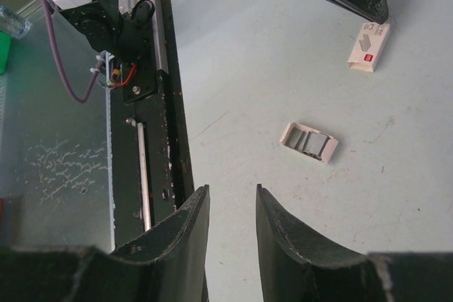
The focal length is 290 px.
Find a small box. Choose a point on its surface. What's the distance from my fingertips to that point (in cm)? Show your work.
Where the fingertips would meet: pixel (231, 193), depth ~ 14.9 cm
Small box: pixel (369, 45), depth ~ 33.7 cm
Ahead = object depth - fingertip depth = 33.7 - 14.9 = 18.8 cm
Right of the fingertips ~ 16.0 cm
Down from the fingertips ~ -15.3 cm
Straight-line distance = sqrt(ahead**2 + right**2 + down**2) = sqrt(18.8**2 + 16.0**2 + (-15.3)**2) = 29.0 cm
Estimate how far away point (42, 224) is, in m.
0.535
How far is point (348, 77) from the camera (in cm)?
35.8
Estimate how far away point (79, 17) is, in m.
0.398
